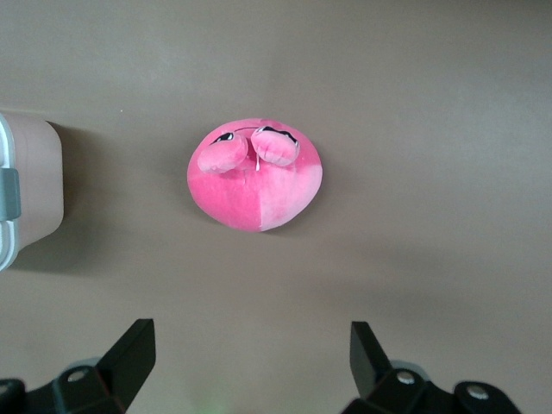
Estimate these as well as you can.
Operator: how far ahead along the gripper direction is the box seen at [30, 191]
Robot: 30.0 centimeters forward.
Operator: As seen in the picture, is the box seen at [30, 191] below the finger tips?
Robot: No.
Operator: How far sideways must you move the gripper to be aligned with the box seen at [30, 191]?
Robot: 32.6 centimeters to the left, roughly.
